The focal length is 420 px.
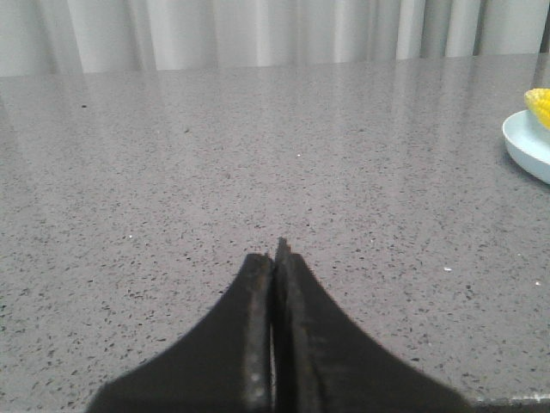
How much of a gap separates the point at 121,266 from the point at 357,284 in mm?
134

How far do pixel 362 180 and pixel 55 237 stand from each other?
0.720ft

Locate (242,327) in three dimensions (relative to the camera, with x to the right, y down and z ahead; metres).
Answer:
(-0.006, 0.026, 0.079)

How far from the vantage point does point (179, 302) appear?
216 mm

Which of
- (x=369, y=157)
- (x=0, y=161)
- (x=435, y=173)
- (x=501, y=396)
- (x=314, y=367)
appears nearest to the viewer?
(x=314, y=367)

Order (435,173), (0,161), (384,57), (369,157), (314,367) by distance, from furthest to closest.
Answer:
(384,57)
(0,161)
(369,157)
(435,173)
(314,367)

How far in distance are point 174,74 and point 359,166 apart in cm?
45.5

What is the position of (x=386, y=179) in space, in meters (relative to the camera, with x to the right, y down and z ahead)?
(0.086, -0.006, 0.327)

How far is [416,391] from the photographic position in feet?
0.20

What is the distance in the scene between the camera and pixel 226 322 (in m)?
0.08

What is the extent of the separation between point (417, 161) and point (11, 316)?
300mm

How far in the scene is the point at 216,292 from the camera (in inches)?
8.71

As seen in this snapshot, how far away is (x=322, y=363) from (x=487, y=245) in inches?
8.42

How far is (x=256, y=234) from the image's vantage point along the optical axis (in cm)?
26.7

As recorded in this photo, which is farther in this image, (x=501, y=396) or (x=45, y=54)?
(x=45, y=54)

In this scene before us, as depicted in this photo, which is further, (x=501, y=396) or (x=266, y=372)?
(x=501, y=396)

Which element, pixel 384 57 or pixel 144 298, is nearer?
pixel 144 298

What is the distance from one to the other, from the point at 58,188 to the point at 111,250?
0.11 metres

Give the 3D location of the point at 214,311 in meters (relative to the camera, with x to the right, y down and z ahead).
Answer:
(-0.013, 0.025, 0.086)

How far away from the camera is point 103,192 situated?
329mm

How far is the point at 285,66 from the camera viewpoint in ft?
2.36

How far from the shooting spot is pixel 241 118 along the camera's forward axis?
0.48m

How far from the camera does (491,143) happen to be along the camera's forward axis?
37.9 cm
